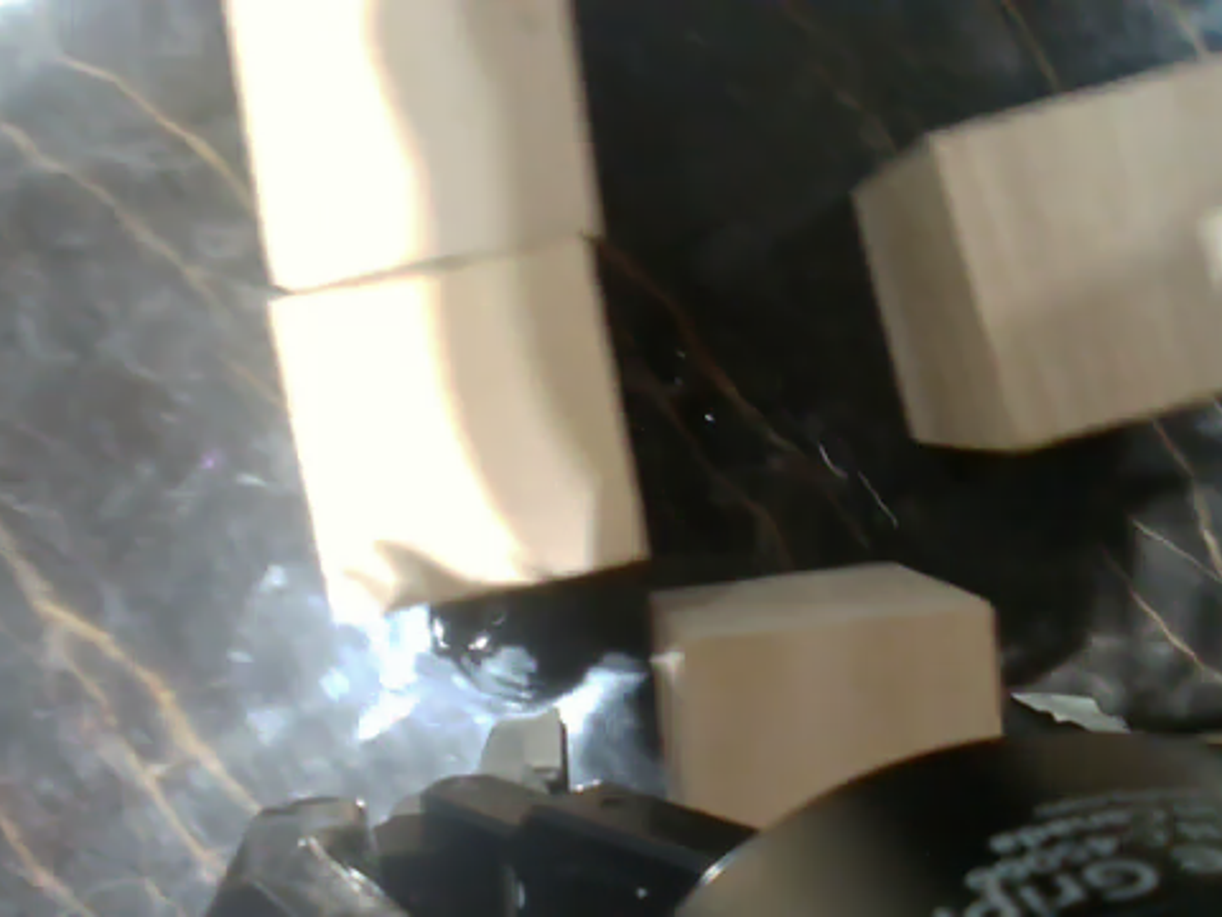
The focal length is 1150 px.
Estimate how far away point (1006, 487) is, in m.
0.269
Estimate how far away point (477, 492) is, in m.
0.208
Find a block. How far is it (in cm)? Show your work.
Location: (1080, 245)
Edge pixels: (1040, 101), (1124, 422)
Span in the image = √((1124 - 1040)² + (422 - 101)²) = 332 px
Real span ≈ 6.0 cm
Distance = focal length · real span / span in the image = 1150 · 6.0 / 332 = 20.8 cm
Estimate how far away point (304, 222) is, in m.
0.206
